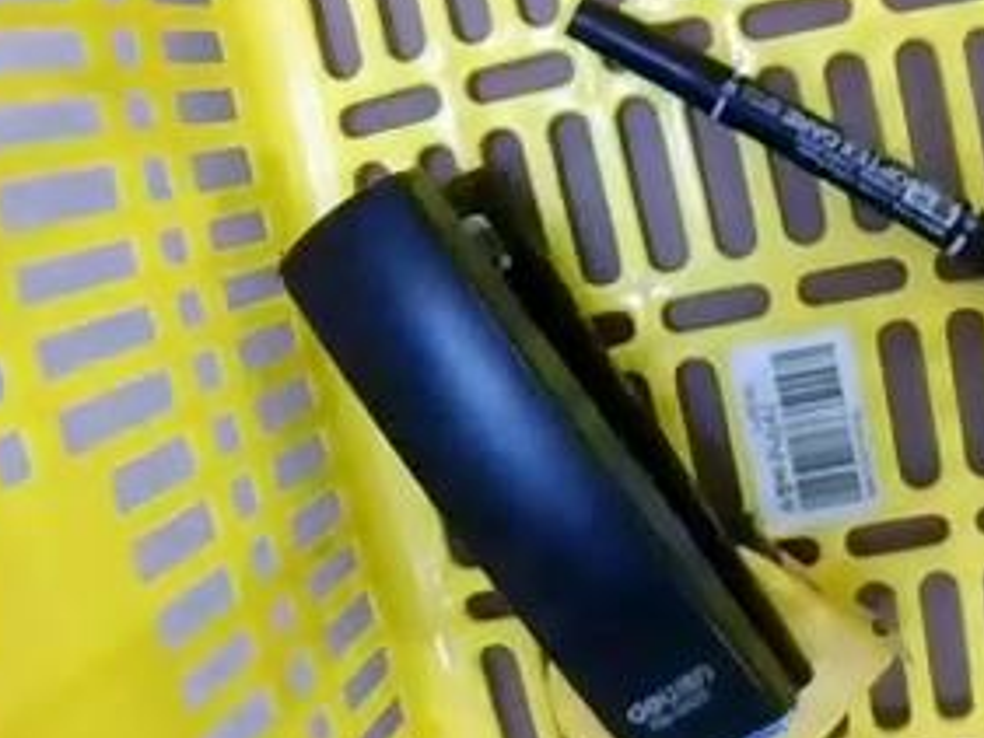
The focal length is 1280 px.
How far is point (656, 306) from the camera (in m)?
0.250
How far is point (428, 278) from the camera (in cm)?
19.6
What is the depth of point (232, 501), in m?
0.224
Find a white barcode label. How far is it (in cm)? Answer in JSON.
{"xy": [800, 400], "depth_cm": 25.0}
